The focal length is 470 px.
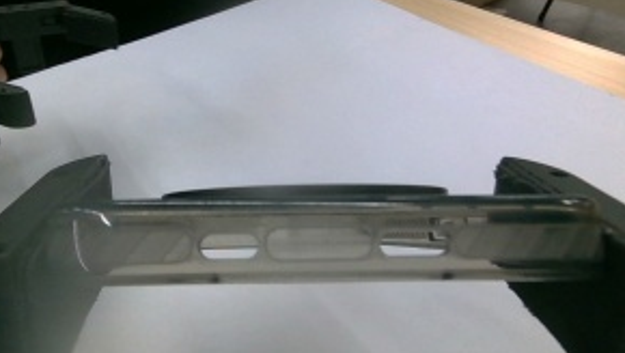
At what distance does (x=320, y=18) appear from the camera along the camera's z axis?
1.781 feet

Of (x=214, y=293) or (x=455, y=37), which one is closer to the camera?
(x=214, y=293)

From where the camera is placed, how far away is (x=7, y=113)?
0.218 m

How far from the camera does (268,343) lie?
24.8cm

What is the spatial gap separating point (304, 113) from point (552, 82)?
0.205 m

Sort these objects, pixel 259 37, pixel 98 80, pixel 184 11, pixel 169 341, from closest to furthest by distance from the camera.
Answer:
pixel 169 341, pixel 98 80, pixel 259 37, pixel 184 11

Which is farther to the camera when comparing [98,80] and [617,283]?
[98,80]

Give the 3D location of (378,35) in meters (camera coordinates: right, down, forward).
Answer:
(0.068, -0.149, 0.497)

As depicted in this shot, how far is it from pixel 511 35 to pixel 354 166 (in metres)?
0.290

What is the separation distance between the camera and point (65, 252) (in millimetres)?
65

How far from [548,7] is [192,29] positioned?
191.1cm

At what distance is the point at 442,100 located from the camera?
1.318ft

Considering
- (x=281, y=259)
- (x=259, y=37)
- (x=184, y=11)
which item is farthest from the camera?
(x=184, y=11)

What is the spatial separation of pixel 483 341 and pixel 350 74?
0.269 m

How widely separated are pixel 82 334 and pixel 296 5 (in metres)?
0.454

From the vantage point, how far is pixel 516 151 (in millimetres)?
348

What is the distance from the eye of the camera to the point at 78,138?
1.297ft

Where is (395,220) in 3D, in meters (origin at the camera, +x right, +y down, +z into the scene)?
(0.012, 0.006, 0.071)

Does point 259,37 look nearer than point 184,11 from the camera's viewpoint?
Yes

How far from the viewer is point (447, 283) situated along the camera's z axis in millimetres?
270

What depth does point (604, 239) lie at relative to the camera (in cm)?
7.4

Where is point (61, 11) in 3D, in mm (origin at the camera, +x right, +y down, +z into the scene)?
(-168, -111, 291)

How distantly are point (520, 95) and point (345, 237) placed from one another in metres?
0.371
